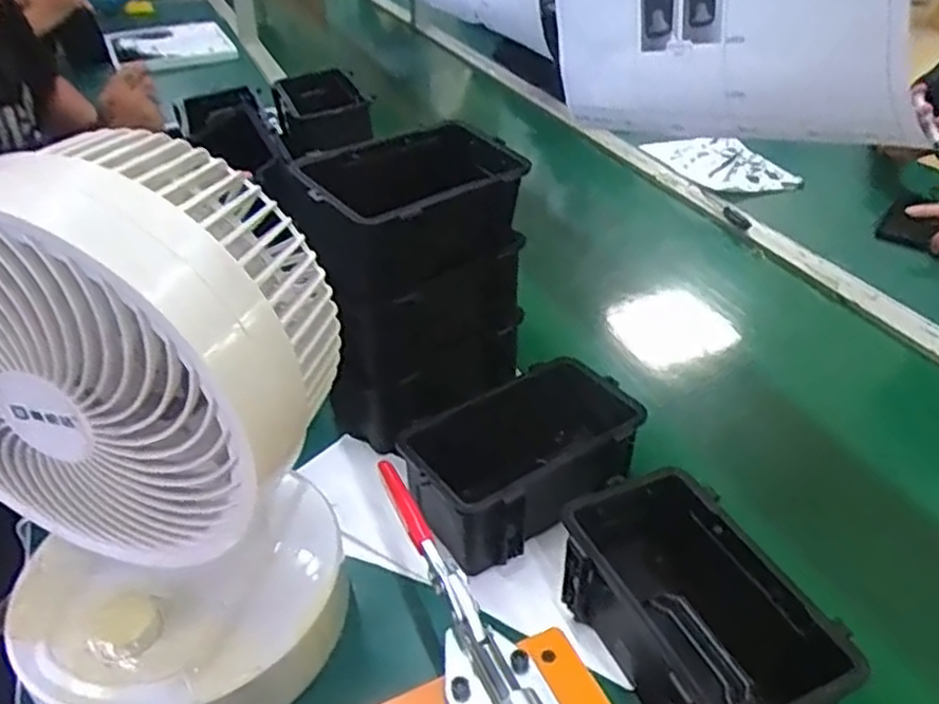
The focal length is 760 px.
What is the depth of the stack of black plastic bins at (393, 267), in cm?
64.4
